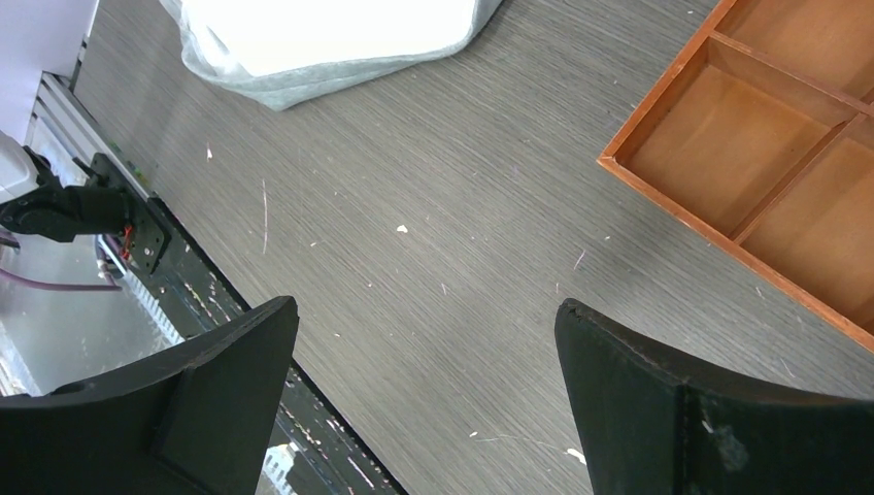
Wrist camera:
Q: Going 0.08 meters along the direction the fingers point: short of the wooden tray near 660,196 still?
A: Yes
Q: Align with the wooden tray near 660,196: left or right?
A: Right
